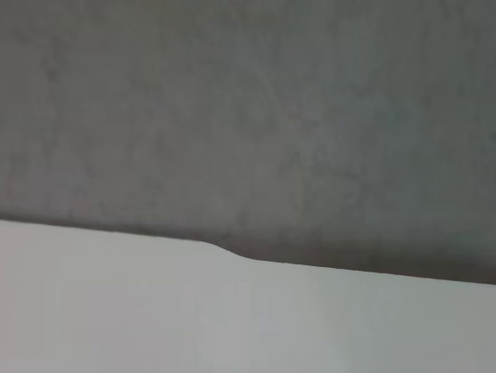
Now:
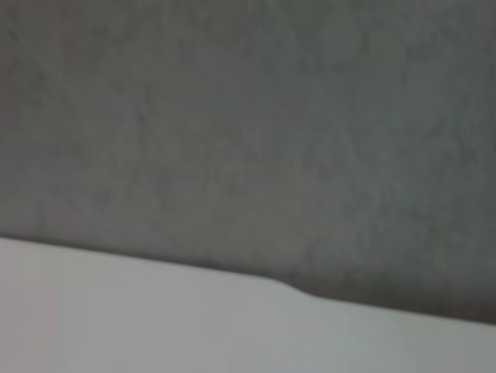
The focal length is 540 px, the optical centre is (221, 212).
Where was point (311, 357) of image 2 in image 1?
[238, 325]
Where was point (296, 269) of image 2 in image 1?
[229, 230]
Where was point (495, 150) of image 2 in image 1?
[426, 105]
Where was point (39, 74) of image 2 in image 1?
out of view
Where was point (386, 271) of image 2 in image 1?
[319, 229]
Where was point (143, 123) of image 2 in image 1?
[55, 83]
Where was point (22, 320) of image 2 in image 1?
out of view
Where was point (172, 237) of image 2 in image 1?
[99, 203]
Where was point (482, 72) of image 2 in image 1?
[412, 22]
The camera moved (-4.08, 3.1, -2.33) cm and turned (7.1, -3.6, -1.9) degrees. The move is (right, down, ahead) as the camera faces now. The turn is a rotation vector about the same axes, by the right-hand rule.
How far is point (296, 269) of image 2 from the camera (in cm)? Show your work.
In image 1: (229, 230)
Lens distortion: small
Corrected for the turn = (229, 230) rotated by (-7.1, 3.6, 1.9) degrees = (262, 299)
Parallax in x = 262 - 296 = -34 px
Pixels from centre = 262 - 221 = 41 px
Depth = (focal length × move right - pixels from centre × move ahead) / parallax = (540 × (-4.08) - 41 × (-2.33)) / (-34) = (-2203.2 - (-95.53)) / (-34) = -2107.67 / (-34) = 62.0 cm
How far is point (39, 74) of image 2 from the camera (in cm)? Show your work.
In image 1: out of view, so can't triangulate
Estimated depth ≈ 54.5 cm
